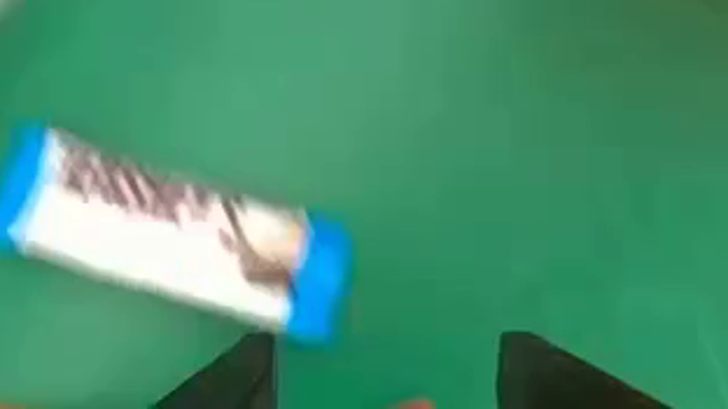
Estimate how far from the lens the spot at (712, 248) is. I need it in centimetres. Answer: 22.3 centimetres
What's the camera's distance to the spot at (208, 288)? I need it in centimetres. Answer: 18.7 centimetres
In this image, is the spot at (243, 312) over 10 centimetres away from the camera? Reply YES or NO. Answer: YES
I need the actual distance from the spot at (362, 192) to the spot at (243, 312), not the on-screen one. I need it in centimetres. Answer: 4.8 centimetres
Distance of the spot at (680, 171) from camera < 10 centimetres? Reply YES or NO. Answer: NO
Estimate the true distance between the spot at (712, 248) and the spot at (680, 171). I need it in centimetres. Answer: 2.4 centimetres
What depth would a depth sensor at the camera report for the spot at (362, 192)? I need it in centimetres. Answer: 21.0 centimetres
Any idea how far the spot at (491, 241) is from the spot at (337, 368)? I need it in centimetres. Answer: 5.5 centimetres
